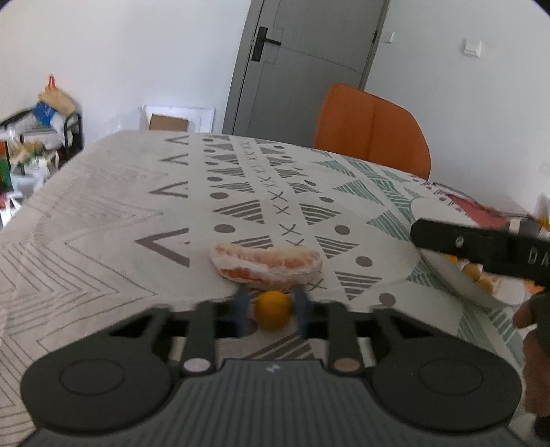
### Of the small round orange fruit at pixel (x=272, y=308) and the peeled pomelo segment at pixel (x=266, y=265), which lies nearer to the camera?
the small round orange fruit

### Say the depth of the point at (x=475, y=302).
around 8.0 inches

### camera-to-point at (x=257, y=188) minus camera-to-point at (x=122, y=217)?
around 3.5 inches

### Which is closer: the point at (x=179, y=45), the point at (x=399, y=183)?
the point at (x=399, y=183)

### Which of the point at (x=105, y=290) and the point at (x=210, y=166) is at the front, depth-wise?
the point at (x=105, y=290)

